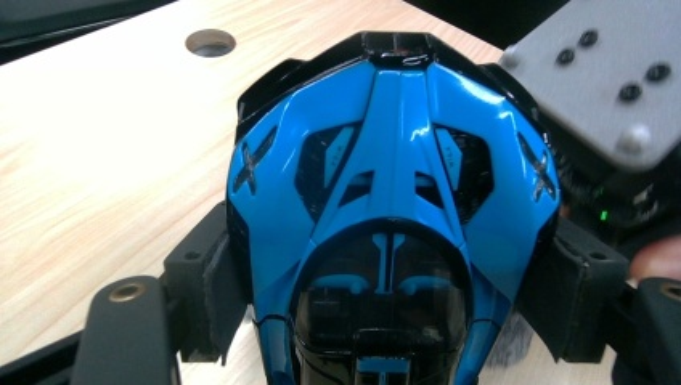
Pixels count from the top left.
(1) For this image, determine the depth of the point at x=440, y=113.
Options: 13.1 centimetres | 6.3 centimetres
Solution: 6.3 centimetres
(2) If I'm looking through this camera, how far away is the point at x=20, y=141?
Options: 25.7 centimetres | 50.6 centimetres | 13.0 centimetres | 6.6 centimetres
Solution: 25.7 centimetres
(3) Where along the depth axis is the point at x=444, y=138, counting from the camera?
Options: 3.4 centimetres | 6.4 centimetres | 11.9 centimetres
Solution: 6.4 centimetres
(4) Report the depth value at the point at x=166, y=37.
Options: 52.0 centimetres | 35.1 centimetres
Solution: 35.1 centimetres
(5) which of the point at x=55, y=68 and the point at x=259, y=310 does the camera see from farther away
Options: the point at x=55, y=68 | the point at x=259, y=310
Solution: the point at x=55, y=68
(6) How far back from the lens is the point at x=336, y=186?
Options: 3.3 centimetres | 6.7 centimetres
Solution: 6.7 centimetres
